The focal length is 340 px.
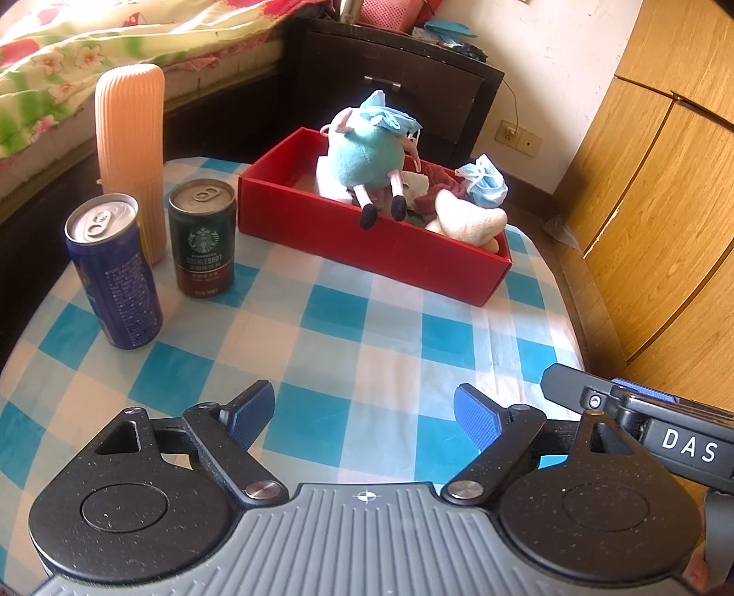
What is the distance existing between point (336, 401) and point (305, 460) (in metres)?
0.05

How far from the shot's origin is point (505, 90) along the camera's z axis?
0.95 metres

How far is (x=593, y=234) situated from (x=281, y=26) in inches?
40.82

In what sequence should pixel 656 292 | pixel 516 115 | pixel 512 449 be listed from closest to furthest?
1. pixel 512 449
2. pixel 656 292
3. pixel 516 115

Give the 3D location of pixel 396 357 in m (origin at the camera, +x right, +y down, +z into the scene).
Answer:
(0.026, 0.041, 0.295)

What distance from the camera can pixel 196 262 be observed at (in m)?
0.25

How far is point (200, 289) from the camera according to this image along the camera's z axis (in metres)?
0.27

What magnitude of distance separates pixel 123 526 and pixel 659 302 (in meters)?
0.84

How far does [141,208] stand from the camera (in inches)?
9.18

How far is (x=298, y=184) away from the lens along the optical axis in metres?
0.44

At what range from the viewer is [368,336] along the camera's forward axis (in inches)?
11.91

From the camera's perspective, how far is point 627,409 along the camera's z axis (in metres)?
0.09

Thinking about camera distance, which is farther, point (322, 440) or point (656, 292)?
point (656, 292)

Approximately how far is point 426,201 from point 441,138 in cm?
53.8

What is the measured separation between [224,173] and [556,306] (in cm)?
48.5

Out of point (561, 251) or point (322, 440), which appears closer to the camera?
point (322, 440)

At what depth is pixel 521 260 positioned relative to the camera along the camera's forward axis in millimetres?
450

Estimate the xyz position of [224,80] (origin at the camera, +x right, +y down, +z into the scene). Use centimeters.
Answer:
(-28.3, -45.7, 52.8)

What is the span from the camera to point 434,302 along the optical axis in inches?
13.88

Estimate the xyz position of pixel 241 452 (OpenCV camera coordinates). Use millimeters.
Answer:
(-30, 34, 73)

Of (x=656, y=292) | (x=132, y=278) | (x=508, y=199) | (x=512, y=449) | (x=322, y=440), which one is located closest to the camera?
(x=512, y=449)

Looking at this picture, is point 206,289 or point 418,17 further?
point 418,17

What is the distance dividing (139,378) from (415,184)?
340mm
